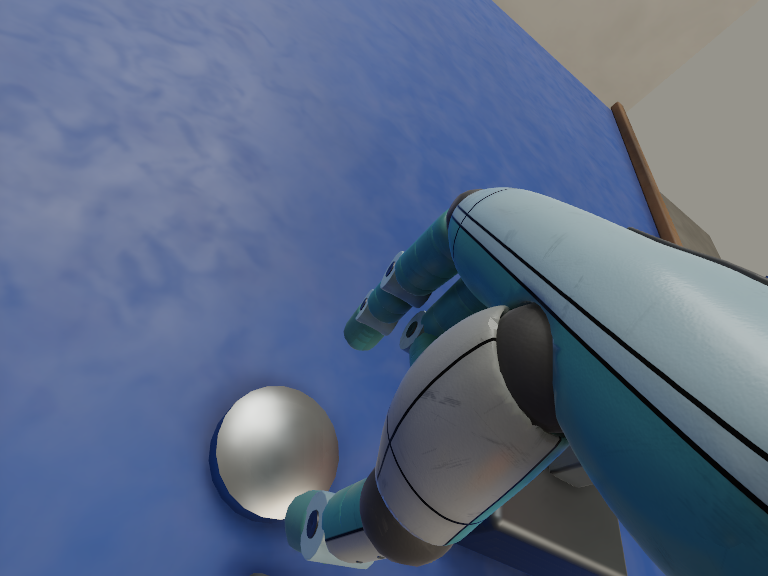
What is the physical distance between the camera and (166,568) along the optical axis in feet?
0.619

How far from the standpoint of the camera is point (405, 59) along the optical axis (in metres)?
0.612

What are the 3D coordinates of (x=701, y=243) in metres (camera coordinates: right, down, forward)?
(3.192, -0.447, 4.538)

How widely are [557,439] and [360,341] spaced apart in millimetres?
144

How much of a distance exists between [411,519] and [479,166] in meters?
0.522

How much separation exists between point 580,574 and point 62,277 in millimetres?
328

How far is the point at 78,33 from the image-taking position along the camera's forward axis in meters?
0.311

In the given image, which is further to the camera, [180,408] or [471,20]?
[471,20]

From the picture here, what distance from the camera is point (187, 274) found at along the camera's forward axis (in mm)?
264

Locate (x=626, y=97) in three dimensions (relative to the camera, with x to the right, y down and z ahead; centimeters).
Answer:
(145.4, -114.3, 270.8)

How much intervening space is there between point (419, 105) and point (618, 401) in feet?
1.813

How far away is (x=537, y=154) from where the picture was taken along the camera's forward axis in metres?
0.714

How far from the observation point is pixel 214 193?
1.005ft

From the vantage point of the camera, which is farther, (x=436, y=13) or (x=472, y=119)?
(x=436, y=13)

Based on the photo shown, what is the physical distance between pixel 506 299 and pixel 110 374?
0.198m

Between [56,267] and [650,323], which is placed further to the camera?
[56,267]

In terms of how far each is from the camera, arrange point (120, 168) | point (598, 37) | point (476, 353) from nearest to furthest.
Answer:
point (476, 353) < point (120, 168) < point (598, 37)

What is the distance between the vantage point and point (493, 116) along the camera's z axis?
690 mm

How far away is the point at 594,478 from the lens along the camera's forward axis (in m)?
0.071

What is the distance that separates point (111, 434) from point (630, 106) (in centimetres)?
322.8

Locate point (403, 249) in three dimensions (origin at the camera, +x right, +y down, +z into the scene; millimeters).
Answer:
(17, -33, 392)

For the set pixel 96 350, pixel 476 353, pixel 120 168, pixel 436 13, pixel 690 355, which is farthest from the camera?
pixel 436 13

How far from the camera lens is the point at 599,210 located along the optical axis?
29.27 inches
